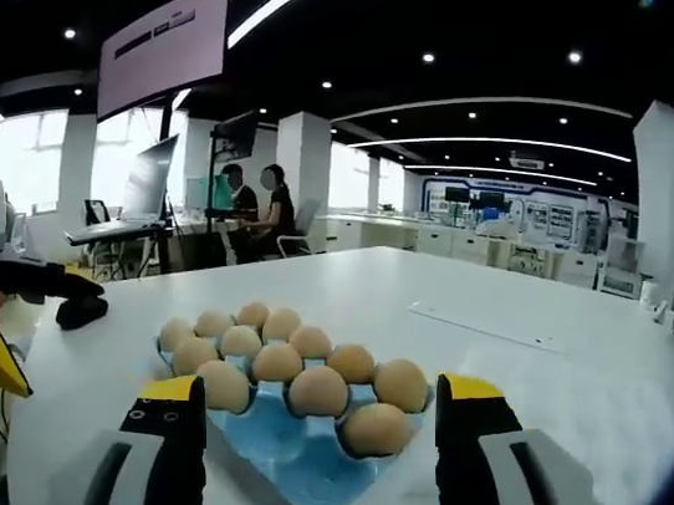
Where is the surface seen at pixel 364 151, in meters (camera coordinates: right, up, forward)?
(0.699, 2.450, 6.003)

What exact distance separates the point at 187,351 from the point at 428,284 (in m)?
0.563

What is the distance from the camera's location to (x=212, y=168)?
65.47 inches

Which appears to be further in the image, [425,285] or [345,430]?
[425,285]

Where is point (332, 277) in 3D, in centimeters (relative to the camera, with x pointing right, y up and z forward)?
(-1.0, -6.1, 62.6)

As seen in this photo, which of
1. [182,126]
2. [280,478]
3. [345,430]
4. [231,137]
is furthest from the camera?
[182,126]

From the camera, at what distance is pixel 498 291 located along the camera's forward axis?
570 mm

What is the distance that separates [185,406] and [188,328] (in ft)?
0.607

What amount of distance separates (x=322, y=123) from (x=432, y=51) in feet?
9.012

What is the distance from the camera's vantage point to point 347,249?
11.681 feet

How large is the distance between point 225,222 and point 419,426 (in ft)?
7.348

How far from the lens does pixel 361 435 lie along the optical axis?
12.9 centimetres

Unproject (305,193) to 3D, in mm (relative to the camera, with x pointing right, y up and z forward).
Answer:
(-558, 1056, 4578)

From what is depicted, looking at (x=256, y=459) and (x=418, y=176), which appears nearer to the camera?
(x=256, y=459)

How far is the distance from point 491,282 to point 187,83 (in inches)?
40.17

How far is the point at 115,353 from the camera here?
0.207 metres

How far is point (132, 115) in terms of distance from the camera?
119.54 inches

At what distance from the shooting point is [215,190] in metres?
1.709

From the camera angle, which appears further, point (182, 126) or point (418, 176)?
point (418, 176)

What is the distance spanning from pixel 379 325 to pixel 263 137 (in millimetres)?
5538

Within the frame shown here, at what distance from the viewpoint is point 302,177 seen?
445.3 centimetres

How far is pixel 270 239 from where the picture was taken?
7.737ft

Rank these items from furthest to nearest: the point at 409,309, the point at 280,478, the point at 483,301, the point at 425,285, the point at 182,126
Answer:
the point at 182,126 > the point at 425,285 > the point at 483,301 > the point at 409,309 > the point at 280,478
